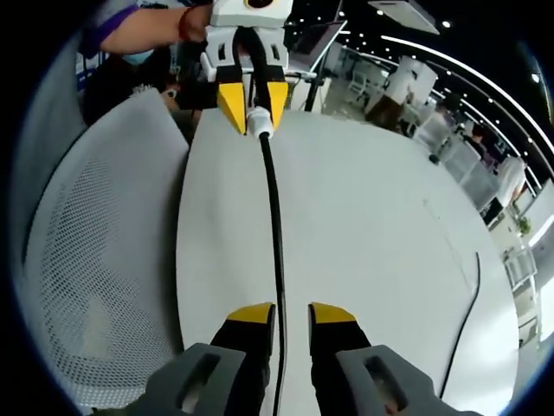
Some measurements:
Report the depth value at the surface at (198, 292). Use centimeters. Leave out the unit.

18.3

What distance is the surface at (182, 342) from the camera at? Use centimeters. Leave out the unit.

15.3

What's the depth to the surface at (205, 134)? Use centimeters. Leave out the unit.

38.2

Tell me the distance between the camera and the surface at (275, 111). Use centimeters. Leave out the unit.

13.5

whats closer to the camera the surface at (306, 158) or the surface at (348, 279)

surface at (348, 279)

